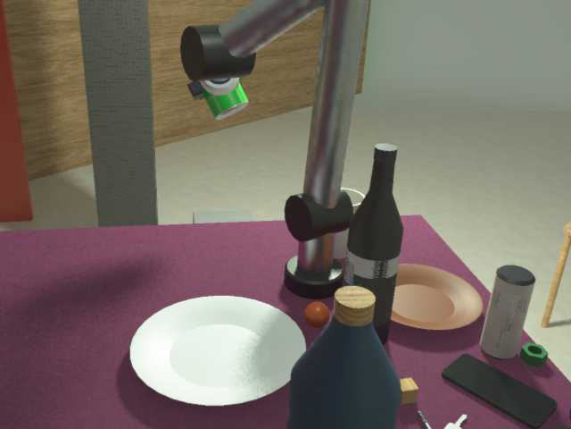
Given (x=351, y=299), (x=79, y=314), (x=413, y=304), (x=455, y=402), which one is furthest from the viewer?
(x=413, y=304)

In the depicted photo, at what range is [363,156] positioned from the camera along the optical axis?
4.401 metres

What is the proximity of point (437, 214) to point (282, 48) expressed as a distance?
2.234 meters

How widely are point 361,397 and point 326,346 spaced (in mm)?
44

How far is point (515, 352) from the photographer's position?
34.87 inches

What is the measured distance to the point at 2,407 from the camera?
0.755m

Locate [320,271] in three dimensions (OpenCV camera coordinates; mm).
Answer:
(59, 94, 1008)

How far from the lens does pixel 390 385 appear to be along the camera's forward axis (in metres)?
0.460

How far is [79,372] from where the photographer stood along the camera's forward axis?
0.820 metres

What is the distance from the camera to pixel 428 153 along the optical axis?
454.4 centimetres

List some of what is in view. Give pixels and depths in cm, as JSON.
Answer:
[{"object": "nut", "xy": [533, 354], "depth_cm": 87.6}, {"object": "plate", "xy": [434, 298], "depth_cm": 102.1}]

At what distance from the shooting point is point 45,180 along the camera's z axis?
373.0 cm

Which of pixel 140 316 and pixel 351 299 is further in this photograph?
pixel 140 316

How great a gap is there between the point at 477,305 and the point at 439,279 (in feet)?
0.315

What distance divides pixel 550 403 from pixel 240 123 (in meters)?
4.337

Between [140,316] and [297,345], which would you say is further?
[140,316]

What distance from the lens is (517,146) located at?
4807mm

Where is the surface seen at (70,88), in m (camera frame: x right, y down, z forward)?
(-1.322, -0.775, 3.717)
